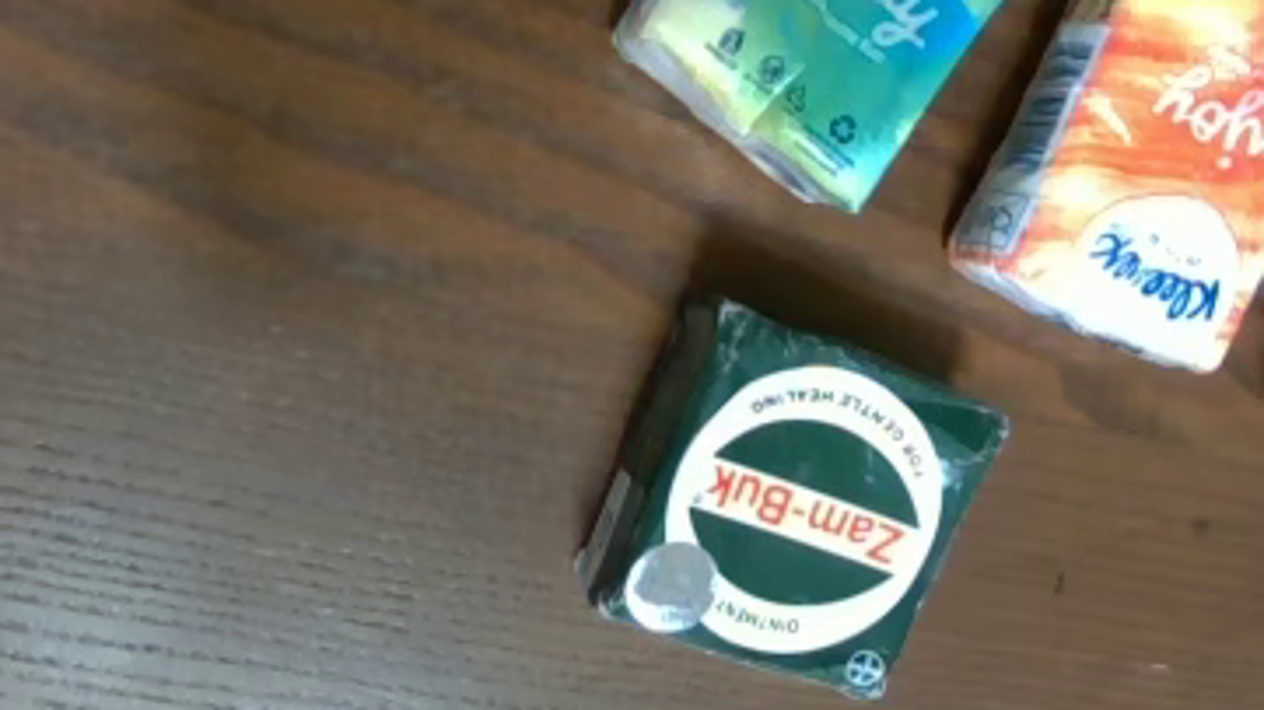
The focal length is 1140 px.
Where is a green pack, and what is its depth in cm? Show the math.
Location: (807, 459)
Edge pixels: (626, 437), (935, 570)
Size in pixels = √((935 − 626)² + (570 − 437)²) = 336 px
Actual size ≈ 6.4 cm
Depth = focal length × actual size / size in pixels = 1140 × 6.4 / 336 = 21.7 cm
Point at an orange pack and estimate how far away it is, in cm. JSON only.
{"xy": [1213, 57], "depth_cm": 20.2}
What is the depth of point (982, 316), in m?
0.237
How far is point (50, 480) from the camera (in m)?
0.203
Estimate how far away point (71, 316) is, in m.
0.197
